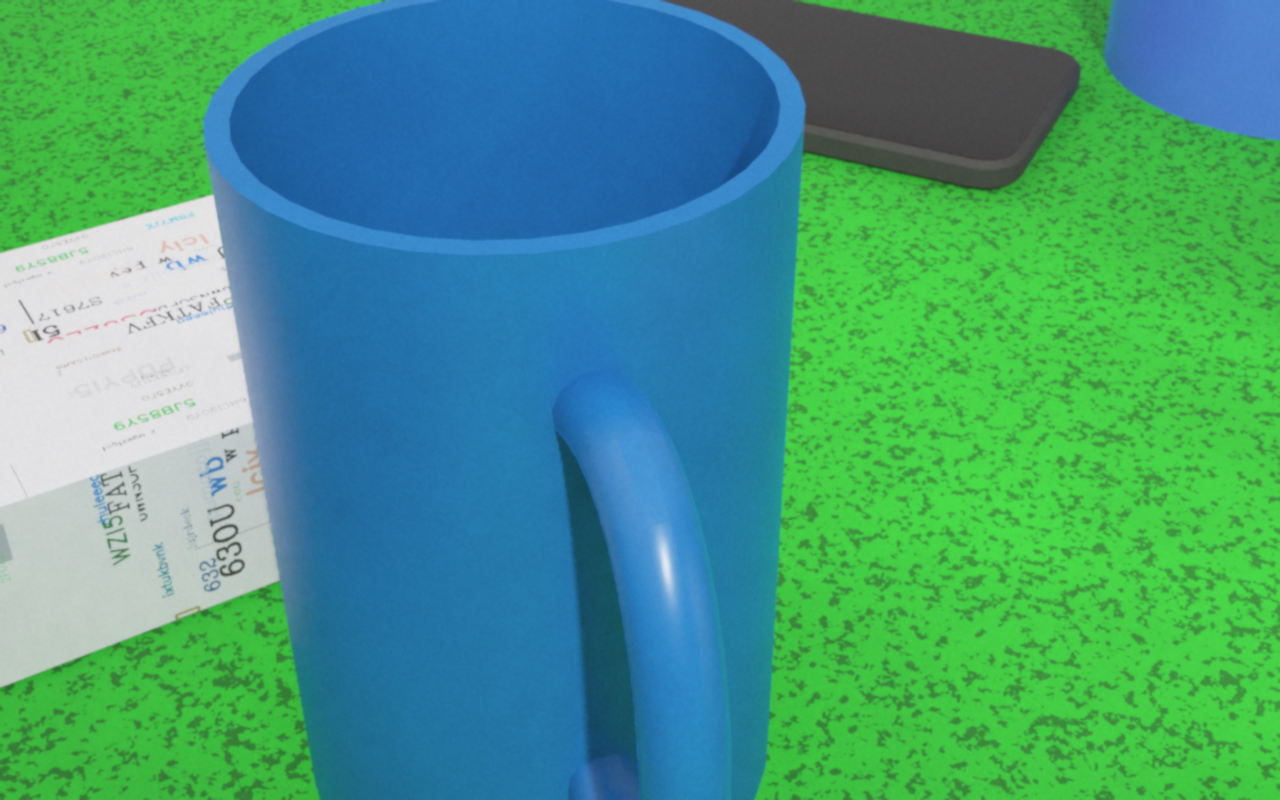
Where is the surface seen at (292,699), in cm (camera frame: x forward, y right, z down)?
(27.5, -5.7, 4.9)

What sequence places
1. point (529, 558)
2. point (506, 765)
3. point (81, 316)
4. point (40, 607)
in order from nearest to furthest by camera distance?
point (529, 558) → point (506, 765) → point (40, 607) → point (81, 316)

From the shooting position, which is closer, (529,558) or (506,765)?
(529,558)

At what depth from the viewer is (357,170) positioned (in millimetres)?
236

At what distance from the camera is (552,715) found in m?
0.215

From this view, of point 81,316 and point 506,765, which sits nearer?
point 506,765

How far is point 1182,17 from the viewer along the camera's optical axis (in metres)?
0.431

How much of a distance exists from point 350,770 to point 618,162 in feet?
0.309

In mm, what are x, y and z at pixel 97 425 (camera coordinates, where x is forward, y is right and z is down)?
(275, -89, 4)

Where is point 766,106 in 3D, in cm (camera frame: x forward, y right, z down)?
(21.3, 1.6, -3.7)

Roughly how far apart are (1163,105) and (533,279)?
0.315 meters

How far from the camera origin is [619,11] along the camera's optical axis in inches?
9.03

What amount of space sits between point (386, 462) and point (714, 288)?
0.140ft

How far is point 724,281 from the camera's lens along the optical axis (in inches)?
7.46

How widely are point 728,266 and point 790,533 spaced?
4.99 inches

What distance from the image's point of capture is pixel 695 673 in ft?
0.555

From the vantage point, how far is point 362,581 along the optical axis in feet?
0.684

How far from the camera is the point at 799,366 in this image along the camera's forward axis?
1.152ft

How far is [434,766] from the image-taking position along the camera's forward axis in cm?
22.4

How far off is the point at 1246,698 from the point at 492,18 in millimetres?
162

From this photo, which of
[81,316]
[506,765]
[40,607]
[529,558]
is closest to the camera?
[529,558]

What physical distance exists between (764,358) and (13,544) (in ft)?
0.429

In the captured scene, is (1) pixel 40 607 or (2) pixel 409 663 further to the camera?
(1) pixel 40 607
